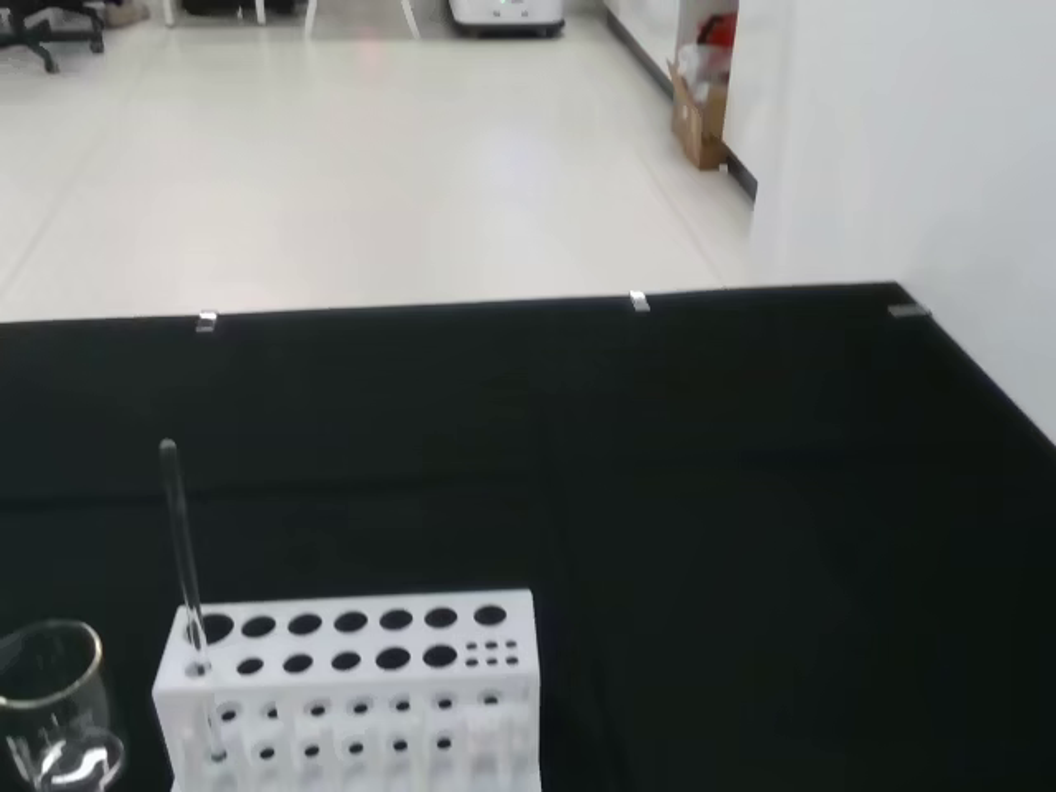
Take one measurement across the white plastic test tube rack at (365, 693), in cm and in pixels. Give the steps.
Physical size ≈ 22.6 cm
Opposite edges: (154, 696), (538, 691)
Size in the image = √((538 - 154)² + (696 - 691)²) = 384 px
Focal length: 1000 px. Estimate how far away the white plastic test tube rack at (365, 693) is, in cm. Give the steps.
Distance from the camera = focal length × physical size / size in the image = 1000 × 22.6 / 384 = 58.9 cm
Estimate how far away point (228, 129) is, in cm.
396.4
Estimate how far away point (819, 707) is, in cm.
70.7
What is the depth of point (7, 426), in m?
0.97
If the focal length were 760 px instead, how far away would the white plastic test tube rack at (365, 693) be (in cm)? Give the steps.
Distance from the camera = focal length × physical size / size in the image = 760 × 22.6 / 384 = 44.7 cm
